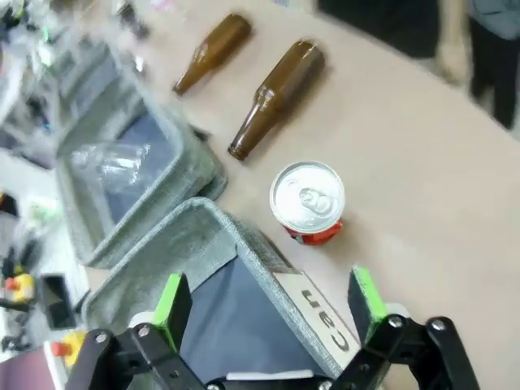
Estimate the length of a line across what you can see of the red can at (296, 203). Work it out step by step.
Real size ≈ 5.3 cm
Edges: (270, 203), (344, 203)
Size in the image = 344 - 270 = 74 px
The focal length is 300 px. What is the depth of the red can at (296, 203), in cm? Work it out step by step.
Distance = focal length × real size / size in the image = 300 × 5.3 / 74 = 21.5 cm
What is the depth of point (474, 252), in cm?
24.3
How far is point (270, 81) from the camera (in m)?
0.359
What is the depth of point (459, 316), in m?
0.228
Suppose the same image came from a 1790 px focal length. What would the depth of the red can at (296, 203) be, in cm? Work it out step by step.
Distance = focal length × real size / size in the image = 1790 × 5.3 / 74 = 128.2 cm
